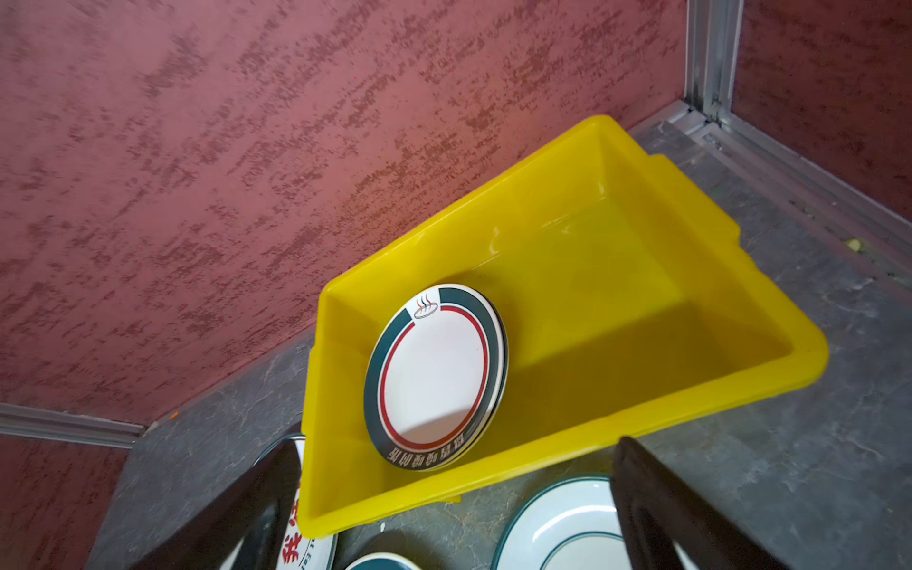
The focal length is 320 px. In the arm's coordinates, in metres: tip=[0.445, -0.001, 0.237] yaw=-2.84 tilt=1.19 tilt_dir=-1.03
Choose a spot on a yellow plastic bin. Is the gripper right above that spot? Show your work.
Yellow plastic bin: pixel (653, 333)
Where the gripper would land: (592, 504)
Offset right in the picture ≈ 0.080 m
Offset up in the picture ≈ 0.111 m
Picture right, in the arm's axes = (cos(yaw), sin(yaw)) = (cos(-2.84), sin(-2.84)) = (-0.955, -0.297)
Picture up, in the arm's axes = (-sin(yaw), cos(yaw)) = (0.297, -0.955)
Move = offset right × picture right + offset up × picture up = 0.080 × (-0.955, -0.297) + 0.111 × (0.297, -0.955) = (-0.043, -0.130) m
Target = tip + move = (0.445, -0.001) + (-0.043, -0.130) = (0.402, -0.131) m
Length of the move = √((-0.043)² + (-0.130)²) = 0.137 m
Lined up (within 0.02 m)? 0.137 ≥ 0.02, so no
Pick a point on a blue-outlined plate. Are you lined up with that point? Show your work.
Blue-outlined plate: pixel (435, 381)
Where the gripper would land: (592, 504)
Offset right in the picture ≈ -0.132 m
Offset up in the picture ≈ 0.109 m
Picture right, in the arm's axes = (cos(yaw), sin(yaw)) = (cos(-2.84), sin(-2.84)) = (-0.955, -0.297)
Picture up, in the arm's axes = (-sin(yaw), cos(yaw)) = (0.297, -0.955)
Move = offset right × picture right + offset up × picture up = -0.132 × (-0.955, -0.297) + 0.109 × (0.297, -0.955) = (0.158, -0.065) m
Target = tip + move = (0.445, -0.001) + (0.158, -0.065) = (0.603, -0.066) m
Length of the move = √(0.158² + (-0.065)²) = 0.171 m
Lined up (within 0.02 m)? 0.171 ≥ 0.02, so no
